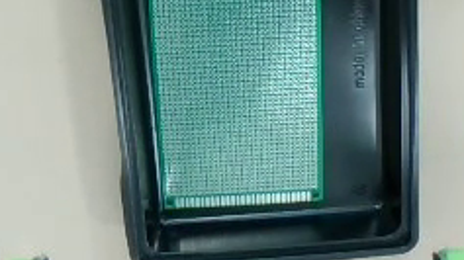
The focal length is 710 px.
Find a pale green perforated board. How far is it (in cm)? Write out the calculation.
Pixel: (235, 32)
Edges: (157, 90), (319, 83)
Size in the image = √((319 − 157)² + (90 − 83)²) = 162 px
Actual size ≈ 7.7 cm
Distance from the camera = focal length × actual size / size in the image = 710 × 7.7 / 162 = 33.7 cm
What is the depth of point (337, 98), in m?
0.34
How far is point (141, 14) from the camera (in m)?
0.32
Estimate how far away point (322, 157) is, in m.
0.34
